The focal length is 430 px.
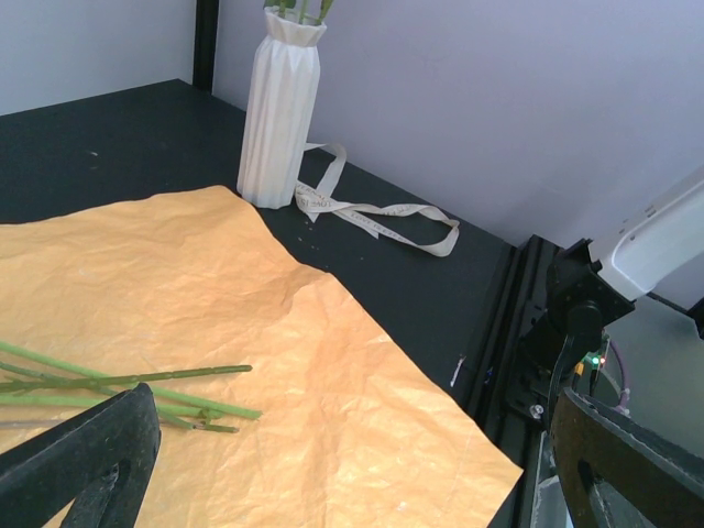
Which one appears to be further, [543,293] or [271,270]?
[543,293]

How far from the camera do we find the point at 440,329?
52.4 cm

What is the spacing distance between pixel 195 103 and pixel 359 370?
0.612m

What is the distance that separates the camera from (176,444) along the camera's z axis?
0.336 meters

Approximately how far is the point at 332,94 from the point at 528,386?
0.597 meters

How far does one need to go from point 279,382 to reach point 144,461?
0.319 meters

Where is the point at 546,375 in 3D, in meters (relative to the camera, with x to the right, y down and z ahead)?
(0.220, 0.124, 0.491)

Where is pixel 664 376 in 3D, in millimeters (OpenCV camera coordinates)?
(416, 147, 571)

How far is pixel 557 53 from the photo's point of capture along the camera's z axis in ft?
2.051

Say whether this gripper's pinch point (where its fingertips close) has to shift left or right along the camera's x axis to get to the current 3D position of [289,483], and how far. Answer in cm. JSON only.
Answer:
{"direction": "left", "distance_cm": 5.1}

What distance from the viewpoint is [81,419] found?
0.244 feet

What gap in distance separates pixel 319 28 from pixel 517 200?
0.457m

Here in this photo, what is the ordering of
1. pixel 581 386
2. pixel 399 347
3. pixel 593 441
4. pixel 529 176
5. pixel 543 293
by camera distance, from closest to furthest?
pixel 593 441 → pixel 399 347 → pixel 581 386 → pixel 543 293 → pixel 529 176

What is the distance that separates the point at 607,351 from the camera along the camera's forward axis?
22.54 inches

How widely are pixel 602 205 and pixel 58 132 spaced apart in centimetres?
83.5

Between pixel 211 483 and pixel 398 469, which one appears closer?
pixel 211 483

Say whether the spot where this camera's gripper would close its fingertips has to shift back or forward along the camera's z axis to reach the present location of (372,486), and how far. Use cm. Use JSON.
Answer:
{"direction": "forward", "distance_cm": 25.7}

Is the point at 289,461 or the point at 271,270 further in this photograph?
the point at 271,270

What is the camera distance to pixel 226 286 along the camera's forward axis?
473mm

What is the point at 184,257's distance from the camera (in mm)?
483

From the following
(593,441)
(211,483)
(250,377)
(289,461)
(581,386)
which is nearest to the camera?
(593,441)

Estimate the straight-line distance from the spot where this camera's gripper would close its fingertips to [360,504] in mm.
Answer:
290

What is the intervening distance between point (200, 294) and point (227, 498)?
0.210 metres

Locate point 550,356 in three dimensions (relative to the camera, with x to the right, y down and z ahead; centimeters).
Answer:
(22.0, 10.0, 48.0)

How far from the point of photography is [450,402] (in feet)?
1.411

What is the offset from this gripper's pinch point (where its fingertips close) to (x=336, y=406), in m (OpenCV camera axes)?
(-0.017, 0.095, 0.302)

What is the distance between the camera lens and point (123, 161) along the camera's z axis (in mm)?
593
